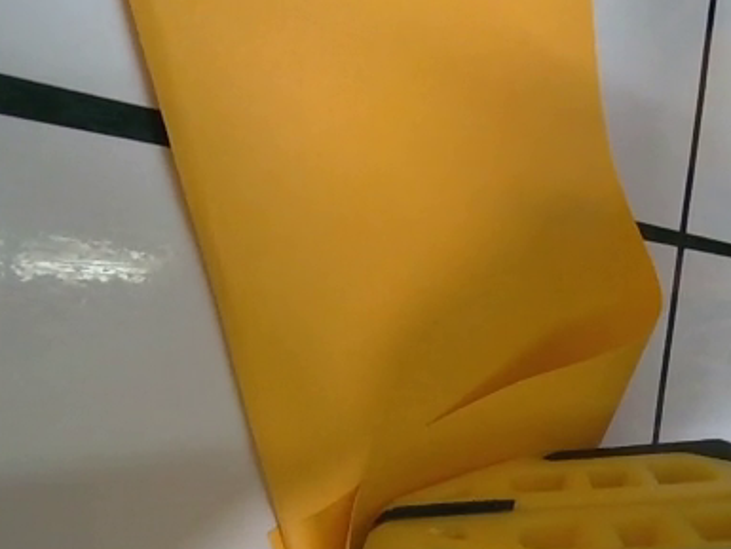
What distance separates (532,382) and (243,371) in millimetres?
57

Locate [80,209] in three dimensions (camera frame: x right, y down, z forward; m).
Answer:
(-0.031, -0.007, 0.086)

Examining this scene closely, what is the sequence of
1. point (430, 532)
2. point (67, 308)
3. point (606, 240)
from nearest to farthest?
point (67, 308) → point (430, 532) → point (606, 240)

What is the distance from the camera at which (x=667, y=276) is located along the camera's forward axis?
0.181 metres

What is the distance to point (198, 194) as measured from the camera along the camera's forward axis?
9.5 centimetres

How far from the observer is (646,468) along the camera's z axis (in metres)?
0.122

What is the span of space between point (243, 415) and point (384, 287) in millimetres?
29

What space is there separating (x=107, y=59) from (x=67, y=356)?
33 millimetres

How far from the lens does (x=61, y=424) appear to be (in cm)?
8.7

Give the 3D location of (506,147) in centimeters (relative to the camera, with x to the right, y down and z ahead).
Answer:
(2.5, -2.3, 13.3)

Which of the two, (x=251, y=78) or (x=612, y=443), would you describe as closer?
(x=251, y=78)

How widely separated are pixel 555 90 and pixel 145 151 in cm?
8.3

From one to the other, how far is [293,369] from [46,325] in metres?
0.034

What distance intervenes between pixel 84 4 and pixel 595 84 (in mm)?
101

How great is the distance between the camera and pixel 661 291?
7.10 inches

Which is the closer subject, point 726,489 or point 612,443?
point 726,489

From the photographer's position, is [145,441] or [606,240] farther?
[606,240]

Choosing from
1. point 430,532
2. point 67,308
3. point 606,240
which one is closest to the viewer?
point 67,308

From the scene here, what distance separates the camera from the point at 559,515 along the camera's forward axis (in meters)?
0.108

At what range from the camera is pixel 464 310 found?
0.130 m

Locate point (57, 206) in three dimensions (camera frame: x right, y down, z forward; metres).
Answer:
(-0.032, -0.007, 0.085)

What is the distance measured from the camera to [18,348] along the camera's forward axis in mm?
83

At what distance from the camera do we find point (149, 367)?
0.306 ft
